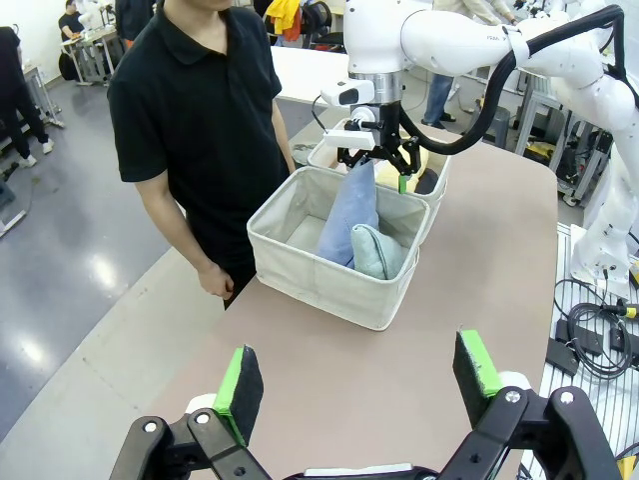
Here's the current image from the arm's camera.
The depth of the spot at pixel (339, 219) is 630 mm.
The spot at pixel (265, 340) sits 622 mm from the camera.
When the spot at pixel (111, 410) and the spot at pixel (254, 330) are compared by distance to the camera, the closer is the spot at pixel (254, 330).
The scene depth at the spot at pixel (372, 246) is 555 mm.
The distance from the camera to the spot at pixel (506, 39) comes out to 380 mm.
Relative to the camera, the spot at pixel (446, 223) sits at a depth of 809 mm.
